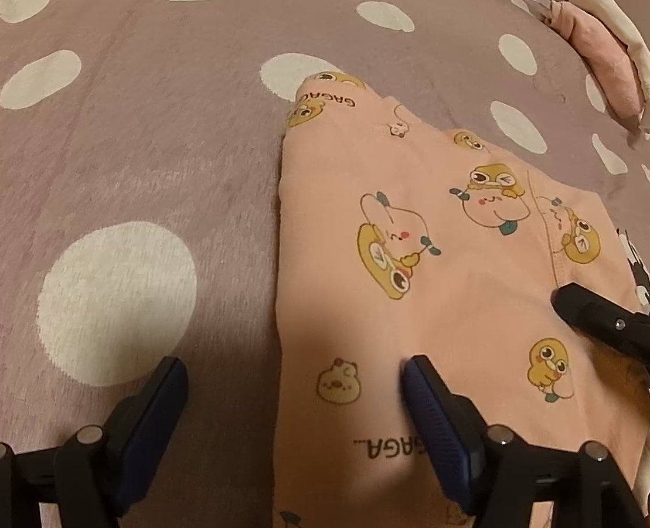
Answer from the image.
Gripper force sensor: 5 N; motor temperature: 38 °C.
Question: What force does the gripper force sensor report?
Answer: The gripper force sensor reports 5 N.

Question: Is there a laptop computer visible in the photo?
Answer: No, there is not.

Question: Which is closer: the mauve polka-dot bedspread seen at (111, 133), point (194, 344)?
Answer: point (194, 344)

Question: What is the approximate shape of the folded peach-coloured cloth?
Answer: Roughly rectangular.

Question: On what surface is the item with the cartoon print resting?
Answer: It is resting on a mauve fabric with pale spots.

Question: does point (507, 23) exceed 20cm in distance from the camera
Write 1 for yes and 0 for no.
Answer: 1

